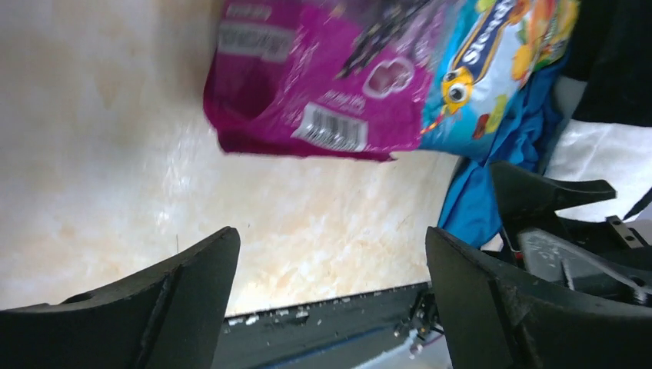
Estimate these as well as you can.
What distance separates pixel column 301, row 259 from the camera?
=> ~11.4 inches
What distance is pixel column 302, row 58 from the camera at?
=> ~5.8 inches
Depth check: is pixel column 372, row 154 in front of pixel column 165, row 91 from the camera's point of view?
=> no
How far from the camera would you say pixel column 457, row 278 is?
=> ~3.8 inches
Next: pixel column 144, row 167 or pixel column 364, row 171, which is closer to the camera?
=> pixel column 144, row 167
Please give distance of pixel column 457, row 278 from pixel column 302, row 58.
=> ~4.3 inches
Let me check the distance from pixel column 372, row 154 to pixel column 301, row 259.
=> ~5.0 inches
